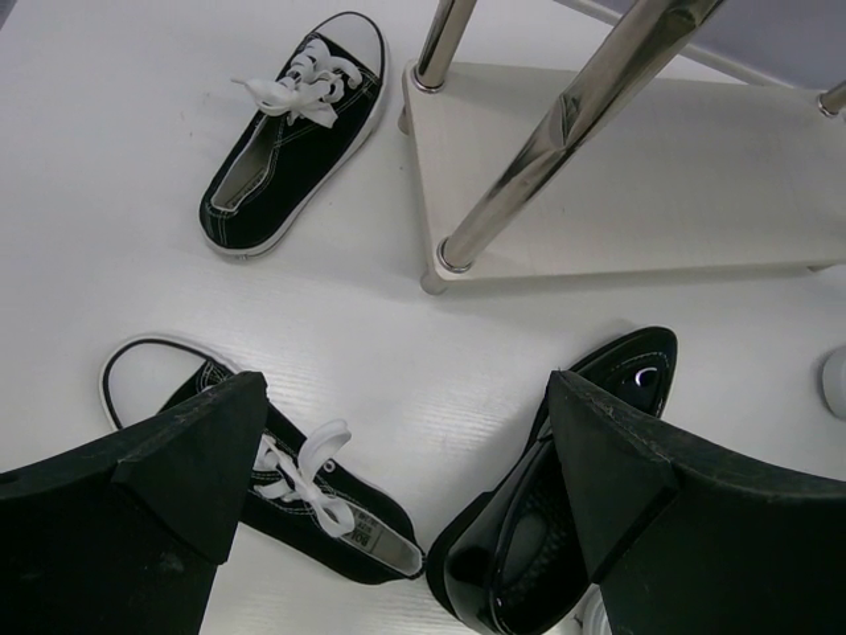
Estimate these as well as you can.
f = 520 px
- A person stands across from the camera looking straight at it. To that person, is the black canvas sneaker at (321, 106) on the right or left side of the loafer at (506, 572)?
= right
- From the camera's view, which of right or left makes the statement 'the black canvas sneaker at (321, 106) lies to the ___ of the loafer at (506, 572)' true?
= left
